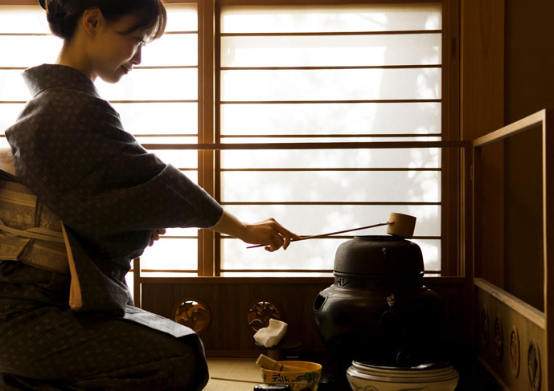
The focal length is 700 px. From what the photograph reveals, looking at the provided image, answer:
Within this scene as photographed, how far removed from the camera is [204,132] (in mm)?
3244

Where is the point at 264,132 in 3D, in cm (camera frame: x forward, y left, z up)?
(327, 6, 29)

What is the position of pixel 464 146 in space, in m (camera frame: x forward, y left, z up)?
(3.00, -0.80, 0.21)

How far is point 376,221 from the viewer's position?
3.21 metres

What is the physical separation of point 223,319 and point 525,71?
1.72 m

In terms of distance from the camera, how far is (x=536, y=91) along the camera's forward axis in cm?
311

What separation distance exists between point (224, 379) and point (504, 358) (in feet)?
3.19

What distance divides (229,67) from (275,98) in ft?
0.86

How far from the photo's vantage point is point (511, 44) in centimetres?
312

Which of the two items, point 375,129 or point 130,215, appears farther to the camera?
point 375,129

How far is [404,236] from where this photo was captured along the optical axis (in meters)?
2.71

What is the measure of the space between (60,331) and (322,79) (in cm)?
172

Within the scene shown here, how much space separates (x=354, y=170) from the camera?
320 cm

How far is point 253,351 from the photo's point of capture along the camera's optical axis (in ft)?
9.91

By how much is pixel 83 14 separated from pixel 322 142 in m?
1.25

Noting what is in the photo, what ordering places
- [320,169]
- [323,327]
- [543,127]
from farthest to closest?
1. [320,169]
2. [323,327]
3. [543,127]

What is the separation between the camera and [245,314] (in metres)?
3.05

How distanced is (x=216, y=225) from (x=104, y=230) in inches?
14.3

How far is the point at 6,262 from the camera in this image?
2.21 metres

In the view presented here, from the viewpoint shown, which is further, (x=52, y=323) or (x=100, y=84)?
(x=100, y=84)

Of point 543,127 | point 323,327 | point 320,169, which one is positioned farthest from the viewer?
point 320,169

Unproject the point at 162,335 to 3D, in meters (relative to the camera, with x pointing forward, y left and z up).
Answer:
(2.25, 0.37, -0.45)

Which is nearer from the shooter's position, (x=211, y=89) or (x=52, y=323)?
(x=52, y=323)
